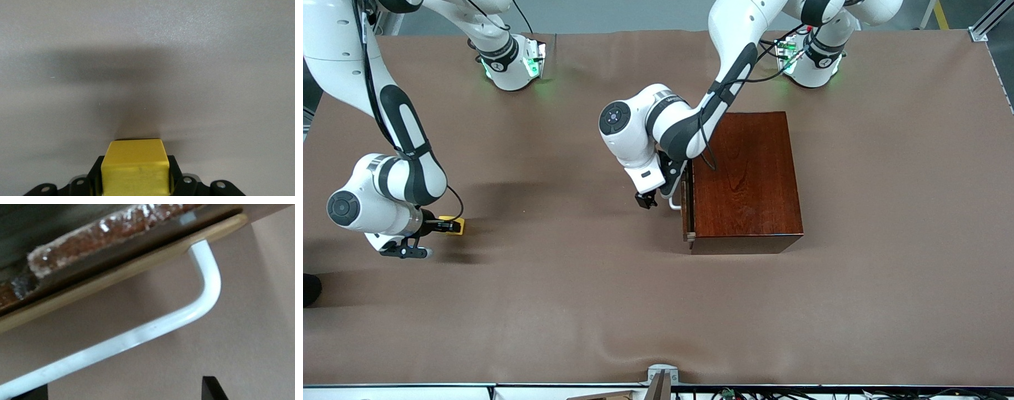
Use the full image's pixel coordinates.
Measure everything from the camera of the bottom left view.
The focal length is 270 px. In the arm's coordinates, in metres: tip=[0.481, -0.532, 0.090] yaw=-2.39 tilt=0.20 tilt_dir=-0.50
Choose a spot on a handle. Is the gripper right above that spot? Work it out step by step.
Handle: at (126, 342)
Where the gripper would land: (137, 363)
Gap right in the picture ≈ 0.008 m, ignoring height (the point only appears left of the landing spot because of the viewpoint)
Gap up in the picture ≈ 0.035 m
Picture right, in the arm's axes = (cos(yaw), sin(yaw)) = (cos(-2.39), sin(-2.39)) = (-0.731, -0.683)
Picture up, in the arm's axes = (-sin(yaw), cos(yaw)) = (0.683, -0.731)
Move = gap right × picture right + gap up × picture up = 0.008 × (-0.731, -0.683) + 0.035 × (0.683, -0.731) = (0.018, -0.031) m
New position = tip + move = (0.481, -0.532) + (0.018, -0.031) = (0.499, -0.563) m
Distance to move = √(0.018² + (-0.031)²) = 0.036 m
Lined up (within 0.02 m)? 0.036 ≥ 0.02, so no
